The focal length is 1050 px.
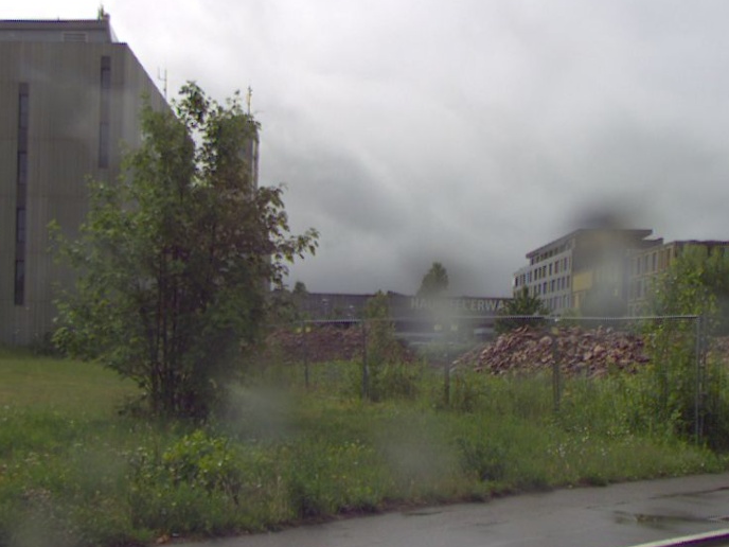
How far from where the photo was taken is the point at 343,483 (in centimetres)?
966

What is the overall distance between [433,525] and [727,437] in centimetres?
778

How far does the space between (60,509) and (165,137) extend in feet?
33.3

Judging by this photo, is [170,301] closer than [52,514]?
No

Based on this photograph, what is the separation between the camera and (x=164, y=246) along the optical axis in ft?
55.2

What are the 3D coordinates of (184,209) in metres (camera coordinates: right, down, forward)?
(-2.82, -0.96, 16.40)

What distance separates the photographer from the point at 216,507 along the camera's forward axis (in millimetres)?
8198

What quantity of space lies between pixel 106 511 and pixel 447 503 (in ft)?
11.6

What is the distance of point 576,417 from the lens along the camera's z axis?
1704cm

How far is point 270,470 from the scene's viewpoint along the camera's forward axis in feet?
31.4

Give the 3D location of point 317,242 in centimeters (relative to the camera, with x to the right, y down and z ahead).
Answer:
(-76, -47, 1673)

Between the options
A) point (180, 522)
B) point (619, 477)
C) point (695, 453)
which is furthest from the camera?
point (695, 453)

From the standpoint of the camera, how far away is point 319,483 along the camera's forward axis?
9.01 m

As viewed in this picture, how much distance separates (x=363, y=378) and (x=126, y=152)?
922 cm

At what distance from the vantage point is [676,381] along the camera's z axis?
15697 millimetres

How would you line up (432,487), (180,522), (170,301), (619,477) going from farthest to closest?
(170,301), (619,477), (432,487), (180,522)

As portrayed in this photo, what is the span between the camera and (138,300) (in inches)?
647

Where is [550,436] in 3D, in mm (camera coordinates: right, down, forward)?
(2544, 2163, 14582)

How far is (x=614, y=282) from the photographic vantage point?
79688mm

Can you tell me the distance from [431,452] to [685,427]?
14.5 feet

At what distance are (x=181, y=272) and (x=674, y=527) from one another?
1037cm

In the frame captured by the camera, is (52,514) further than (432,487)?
No

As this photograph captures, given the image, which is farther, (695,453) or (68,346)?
(68,346)
